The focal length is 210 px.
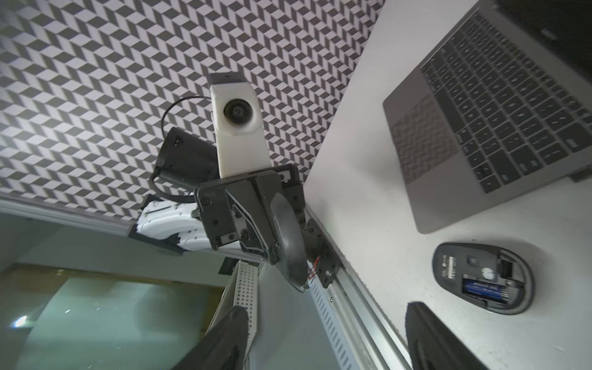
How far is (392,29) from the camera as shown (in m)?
0.495

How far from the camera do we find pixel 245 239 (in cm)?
17.0

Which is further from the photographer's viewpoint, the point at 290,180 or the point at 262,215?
the point at 290,180

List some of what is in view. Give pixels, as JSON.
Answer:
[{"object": "small dark block", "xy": [581, 174]}]

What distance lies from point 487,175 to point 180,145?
1.192 feet

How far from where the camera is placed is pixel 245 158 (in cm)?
19.5

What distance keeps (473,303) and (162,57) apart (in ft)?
2.297

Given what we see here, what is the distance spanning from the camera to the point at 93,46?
1.447ft

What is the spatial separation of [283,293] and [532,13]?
2.050 ft

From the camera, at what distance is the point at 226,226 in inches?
7.82

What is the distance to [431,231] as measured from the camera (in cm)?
27.4

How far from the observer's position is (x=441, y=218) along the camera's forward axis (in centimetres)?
26.8

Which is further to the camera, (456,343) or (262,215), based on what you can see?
(262,215)

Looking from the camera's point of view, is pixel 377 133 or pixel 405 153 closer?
pixel 405 153

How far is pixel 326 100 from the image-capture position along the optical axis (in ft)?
2.179

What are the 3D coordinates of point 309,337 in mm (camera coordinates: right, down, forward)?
(10, 275, 414)

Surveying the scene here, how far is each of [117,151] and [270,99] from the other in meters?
0.421

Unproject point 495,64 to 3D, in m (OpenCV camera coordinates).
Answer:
(0.244, -0.150, 0.263)
